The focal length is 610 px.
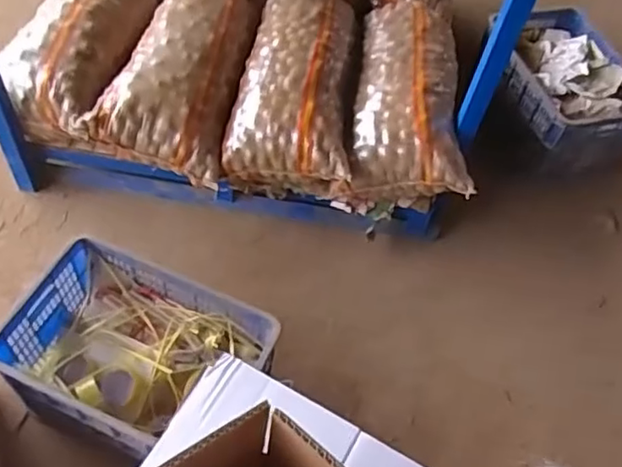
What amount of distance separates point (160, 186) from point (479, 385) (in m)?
1.074

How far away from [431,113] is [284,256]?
56.6 centimetres

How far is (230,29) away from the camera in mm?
1794

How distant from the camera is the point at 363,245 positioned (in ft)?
5.940

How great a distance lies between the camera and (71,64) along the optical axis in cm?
159.9

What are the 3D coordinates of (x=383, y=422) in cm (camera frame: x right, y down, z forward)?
(18.0, 47.3, 150.4)

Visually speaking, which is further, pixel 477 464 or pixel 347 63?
pixel 347 63

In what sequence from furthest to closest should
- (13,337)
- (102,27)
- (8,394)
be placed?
(102,27)
(8,394)
(13,337)

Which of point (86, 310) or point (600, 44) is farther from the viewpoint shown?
point (600, 44)

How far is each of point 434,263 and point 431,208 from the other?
255 mm

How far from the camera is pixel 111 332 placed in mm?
1401

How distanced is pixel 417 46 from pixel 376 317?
769 mm

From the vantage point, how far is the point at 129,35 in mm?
1788

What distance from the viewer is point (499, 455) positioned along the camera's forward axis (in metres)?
1.475

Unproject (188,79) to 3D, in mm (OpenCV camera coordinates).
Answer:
(-320, -400, 1611)

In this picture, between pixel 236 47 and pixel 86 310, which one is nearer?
pixel 86 310

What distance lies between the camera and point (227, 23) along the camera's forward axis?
1.786 m

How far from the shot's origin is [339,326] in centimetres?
165.0

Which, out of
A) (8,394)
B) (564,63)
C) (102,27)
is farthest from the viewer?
(564,63)

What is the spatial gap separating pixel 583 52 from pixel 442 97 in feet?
2.133

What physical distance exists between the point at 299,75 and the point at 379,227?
49.9 cm

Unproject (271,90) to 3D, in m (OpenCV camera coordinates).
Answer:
(-0.105, -0.375, 1.633)

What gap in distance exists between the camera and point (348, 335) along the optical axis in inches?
64.38
